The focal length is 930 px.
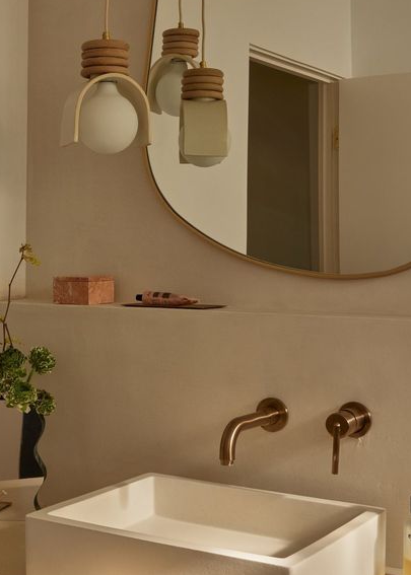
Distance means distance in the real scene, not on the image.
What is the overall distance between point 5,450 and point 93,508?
356 mm

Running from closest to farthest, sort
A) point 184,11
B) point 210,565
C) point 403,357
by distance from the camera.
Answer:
point 210,565, point 403,357, point 184,11

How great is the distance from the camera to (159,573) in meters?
1.40

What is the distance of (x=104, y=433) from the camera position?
6.55 ft

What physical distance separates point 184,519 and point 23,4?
1.27 meters

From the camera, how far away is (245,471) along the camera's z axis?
71.7 inches

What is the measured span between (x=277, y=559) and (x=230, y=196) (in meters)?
0.83

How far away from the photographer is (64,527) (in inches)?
58.5

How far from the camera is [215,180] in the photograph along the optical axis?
6.34ft

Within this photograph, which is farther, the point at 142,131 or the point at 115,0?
the point at 115,0

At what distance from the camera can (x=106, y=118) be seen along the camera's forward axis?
5.51 ft

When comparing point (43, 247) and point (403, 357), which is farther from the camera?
point (43, 247)

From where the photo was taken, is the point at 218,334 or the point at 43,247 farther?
the point at 43,247

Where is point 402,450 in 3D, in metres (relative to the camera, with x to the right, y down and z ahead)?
(0.35, 0.29, 1.66)

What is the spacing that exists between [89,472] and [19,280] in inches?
19.9

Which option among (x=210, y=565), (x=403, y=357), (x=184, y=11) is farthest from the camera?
(x=184, y=11)

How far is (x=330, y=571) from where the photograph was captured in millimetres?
1404

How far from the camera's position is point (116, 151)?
1715mm

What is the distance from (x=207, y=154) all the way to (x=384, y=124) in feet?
1.20

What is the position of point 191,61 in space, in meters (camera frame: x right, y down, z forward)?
(-0.03, -0.47, 1.94)

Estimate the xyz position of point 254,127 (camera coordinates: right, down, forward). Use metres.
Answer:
(0.10, -0.32, 1.87)

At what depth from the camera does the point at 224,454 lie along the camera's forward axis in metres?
1.56

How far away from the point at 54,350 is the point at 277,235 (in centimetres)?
57
